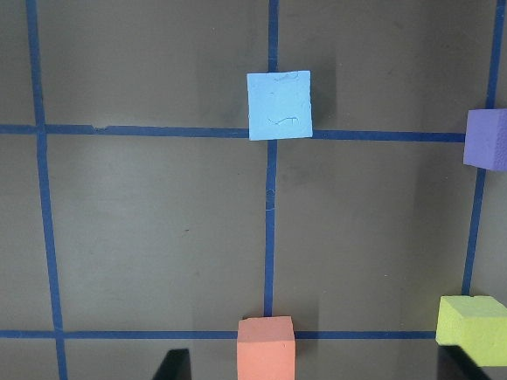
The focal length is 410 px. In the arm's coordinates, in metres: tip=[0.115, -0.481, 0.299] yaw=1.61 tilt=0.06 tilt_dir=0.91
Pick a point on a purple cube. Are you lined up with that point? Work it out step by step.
Purple cube: at (505, 139)
Spot straight below the gripper: (281, 221)
Offset right in the image ≈ 0.215 m
Offset up in the image ≈ 0.086 m
Image right, in the arm's axes = (cos(yaw), sin(yaw)) = (cos(1.61), sin(1.61)) = (-0.039, 0.999)
Image up, in the arm's axes = (-sin(yaw), cos(yaw)) = (-0.999, -0.039)
Move = offset right × image right + offset up × image up = 0.215 × (-0.039, 0.999) + 0.086 × (-0.999, -0.039) = (-0.094, 0.211) m
New position = tip + move = (0.115, -0.481) + (-0.094, 0.211) = (0.021, -0.270) m
Length of the move = √((-0.094)² + 0.211²) = 0.231 m
Lined up (within 0.02 m)? 0.231 ≥ 0.02, so no
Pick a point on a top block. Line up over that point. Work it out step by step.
Top block: at (278, 95)
Spot straight below the gripper: (281, 221)
Offset right in the image ≈ -0.002 m
Offset up in the image ≈ 0.130 m
Image right, in the arm's axes = (cos(yaw), sin(yaw)) = (cos(1.61), sin(1.61)) = (-0.039, 0.999)
Image up, in the arm's axes = (-sin(yaw), cos(yaw)) = (-0.999, -0.039)
Move = offset right × image right + offset up × image up = -0.002 × (-0.039, 0.999) + 0.130 × (-0.999, -0.039) = (-0.130, -0.007) m
New position = tip + move = (0.115, -0.481) + (-0.130, -0.007) = (-0.015, -0.488) m
Length of the move = √((-0.130)² + (-0.007)²) = 0.130 m
Lined up before moving (within 0.02 m)? 0.130 ≥ 0.02, so no
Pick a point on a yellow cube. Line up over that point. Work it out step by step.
Yellow cube: at (476, 323)
Spot straight below the gripper: (281, 221)
Offset right in the image ≈ 0.204 m
Offset up in the image ≈ -0.107 m
Image right, in the arm's axes = (cos(yaw), sin(yaw)) = (cos(1.61), sin(1.61)) = (-0.039, 0.999)
Image up, in the arm's axes = (-sin(yaw), cos(yaw)) = (-0.999, -0.039)
Move = offset right × image right + offset up × image up = 0.204 × (-0.039, 0.999) + (-0.107) × (-0.999, -0.039) = (0.099, 0.208) m
New position = tip + move = (0.115, -0.481) + (0.099, 0.208) = (0.214, -0.273) m
Length of the move = √(0.099² + 0.208²) = 0.230 m
Lined up before moving (within 0.02 m)? 0.230 ≥ 0.02, so no
